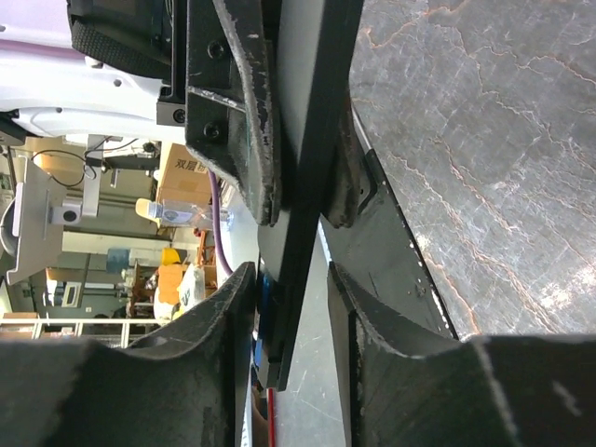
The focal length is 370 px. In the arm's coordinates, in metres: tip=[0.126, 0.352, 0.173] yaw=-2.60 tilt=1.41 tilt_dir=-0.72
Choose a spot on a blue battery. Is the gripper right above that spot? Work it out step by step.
Blue battery: at (268, 307)
Going straight down, the gripper lands at: (530, 292)
Error right in the picture ~ 0.020 m, ignoring height (the point only appears left of the landing spot because of the viewpoint)
Error up in the picture ~ -0.019 m
Picture right, in the arm's axes = (cos(yaw), sin(yaw)) = (cos(-2.60), sin(-2.60)) = (-0.857, -0.516)
Picture up, in the arm's axes = (-sin(yaw), cos(yaw)) = (0.516, -0.857)
Move = error right * picture right + error up * picture up = 0.020 * (-0.857, -0.516) + (-0.019) * (0.516, -0.857) = (-0.027, 0.006) m
Goal = tip + move = (0.126, 0.352) + (-0.027, 0.006) = (0.099, 0.358) m
Distance to move = sqrt((-0.027)**2 + 0.006**2) = 0.028 m
Lined up (within 0.02 m)? 0.028 >= 0.02, so no
